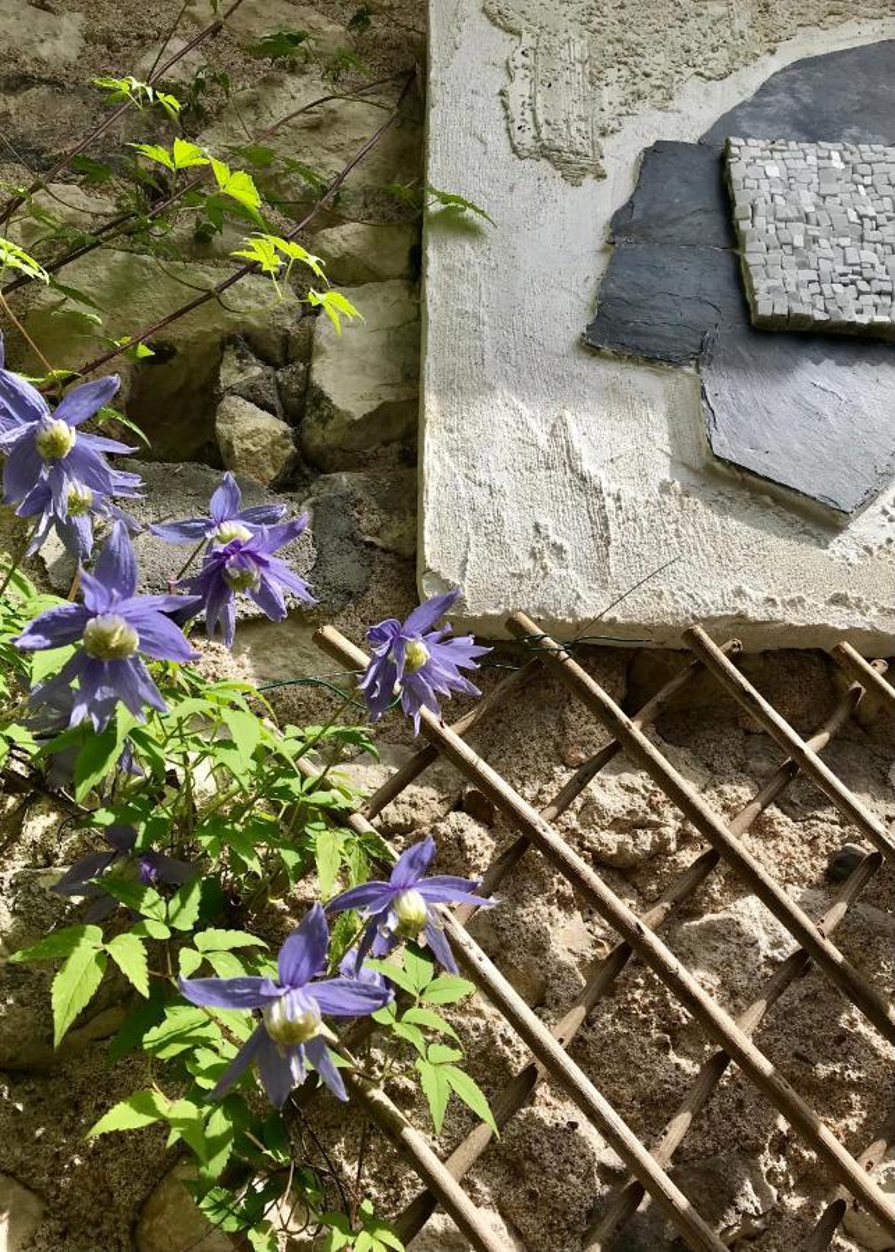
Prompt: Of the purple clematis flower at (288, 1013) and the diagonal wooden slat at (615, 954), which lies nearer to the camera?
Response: The purple clematis flower

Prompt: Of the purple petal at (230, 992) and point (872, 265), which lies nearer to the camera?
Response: The purple petal at (230, 992)

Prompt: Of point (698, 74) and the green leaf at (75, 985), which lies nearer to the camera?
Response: The green leaf at (75, 985)

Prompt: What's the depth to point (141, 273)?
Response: 131.5 cm

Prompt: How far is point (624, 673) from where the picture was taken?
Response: 116.8 cm

